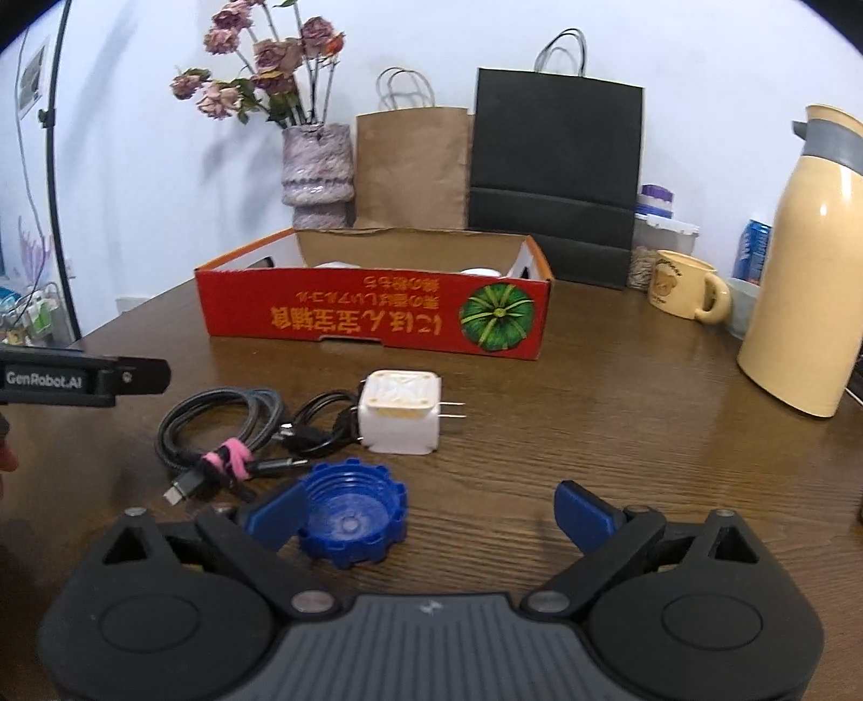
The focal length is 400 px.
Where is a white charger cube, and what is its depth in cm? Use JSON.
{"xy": [399, 403], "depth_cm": 21.5}
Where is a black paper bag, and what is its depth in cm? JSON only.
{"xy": [555, 162], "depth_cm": 49.6}
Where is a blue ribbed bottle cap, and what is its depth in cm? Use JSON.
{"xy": [357, 507], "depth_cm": 16.9}
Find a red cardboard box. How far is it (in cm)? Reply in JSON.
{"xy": [405, 293], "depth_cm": 31.4}
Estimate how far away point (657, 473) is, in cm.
21.6
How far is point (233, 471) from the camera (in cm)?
19.3
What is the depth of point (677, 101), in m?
0.459
